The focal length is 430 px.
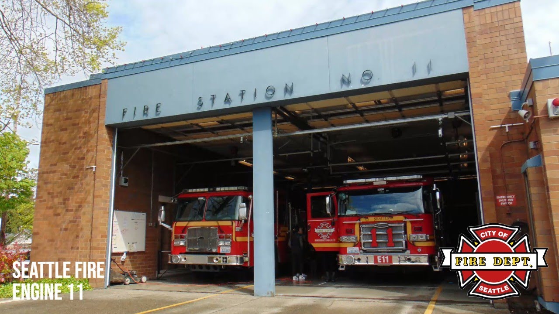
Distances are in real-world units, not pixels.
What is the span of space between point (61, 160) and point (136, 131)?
238cm

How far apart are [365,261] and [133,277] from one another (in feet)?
22.9

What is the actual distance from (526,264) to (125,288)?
31.7 ft

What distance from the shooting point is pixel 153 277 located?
1423 centimetres

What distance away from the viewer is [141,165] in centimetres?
1449

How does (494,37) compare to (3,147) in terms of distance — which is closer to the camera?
(494,37)

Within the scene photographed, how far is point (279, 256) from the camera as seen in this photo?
45.2 ft

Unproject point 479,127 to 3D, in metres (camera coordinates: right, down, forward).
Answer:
(4.03, -0.59, 8.68)

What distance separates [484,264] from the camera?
23.7 ft

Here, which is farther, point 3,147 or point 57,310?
point 3,147

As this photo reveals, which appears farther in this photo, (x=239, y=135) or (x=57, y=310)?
(x=239, y=135)

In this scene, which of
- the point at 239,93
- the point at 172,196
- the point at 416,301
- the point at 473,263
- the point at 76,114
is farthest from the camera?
the point at 172,196

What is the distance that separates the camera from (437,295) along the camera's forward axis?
947 centimetres

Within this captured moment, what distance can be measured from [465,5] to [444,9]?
1.35 feet

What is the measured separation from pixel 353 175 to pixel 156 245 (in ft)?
34.0

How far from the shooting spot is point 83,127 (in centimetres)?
1296

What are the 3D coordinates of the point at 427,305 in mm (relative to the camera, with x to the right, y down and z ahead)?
(2861, 2861, 8328)

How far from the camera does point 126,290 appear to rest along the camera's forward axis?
11391mm

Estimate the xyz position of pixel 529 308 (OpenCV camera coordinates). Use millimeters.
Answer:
(4499, 2726, 7754)

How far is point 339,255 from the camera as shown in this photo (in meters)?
11.4

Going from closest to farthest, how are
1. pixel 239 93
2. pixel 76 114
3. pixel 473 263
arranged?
pixel 473 263 → pixel 239 93 → pixel 76 114

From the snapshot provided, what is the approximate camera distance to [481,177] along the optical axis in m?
8.45

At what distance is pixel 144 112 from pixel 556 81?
31.5 feet
